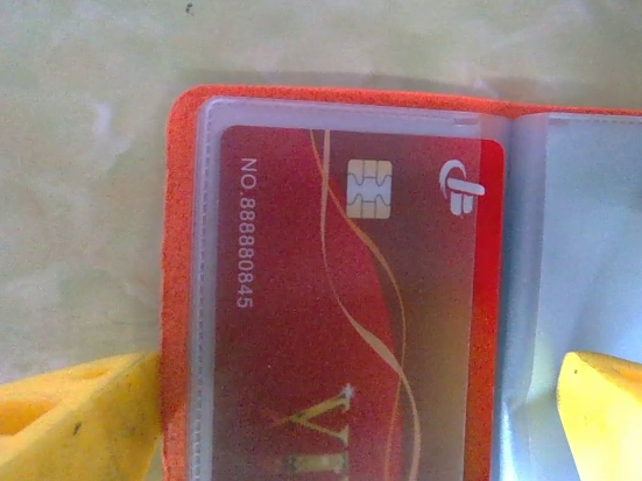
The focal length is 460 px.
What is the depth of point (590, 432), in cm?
8.3
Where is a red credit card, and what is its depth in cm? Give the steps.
Location: (352, 273)
Edge pixels: (215, 302), (470, 315)
Span in pixels = √((470 − 215)² + (315 − 302)²) = 255 px
Real span ≈ 5.0 cm
Depth = focal length × real span ÷ span in pixels = 460 × 5.0 ÷ 255 = 9.0 cm
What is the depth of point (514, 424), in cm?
9.5
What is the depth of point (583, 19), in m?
0.11
